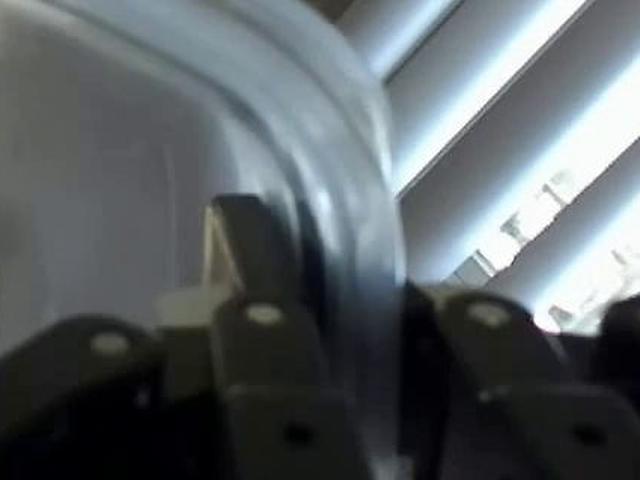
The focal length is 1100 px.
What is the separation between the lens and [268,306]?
0.133 metres

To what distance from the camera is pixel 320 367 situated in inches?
4.75

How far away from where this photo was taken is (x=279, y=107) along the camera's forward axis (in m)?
0.162

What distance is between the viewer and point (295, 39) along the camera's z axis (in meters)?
0.160

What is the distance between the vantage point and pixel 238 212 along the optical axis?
164mm

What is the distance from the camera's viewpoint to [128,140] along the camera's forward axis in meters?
0.188

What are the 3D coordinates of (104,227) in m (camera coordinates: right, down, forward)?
(-0.039, -0.002, 0.200)

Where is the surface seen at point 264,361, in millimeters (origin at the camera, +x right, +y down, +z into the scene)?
(-6, 13, 121)

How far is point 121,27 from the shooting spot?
0.517 ft

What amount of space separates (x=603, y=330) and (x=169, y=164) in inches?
3.25

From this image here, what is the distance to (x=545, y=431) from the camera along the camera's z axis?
106 millimetres

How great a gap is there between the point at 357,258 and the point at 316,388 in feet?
0.136

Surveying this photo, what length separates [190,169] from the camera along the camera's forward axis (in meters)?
0.187

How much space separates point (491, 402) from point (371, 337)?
1.15 inches

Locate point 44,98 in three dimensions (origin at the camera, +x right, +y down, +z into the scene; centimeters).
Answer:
(-4.7, -2.4, 18.6)
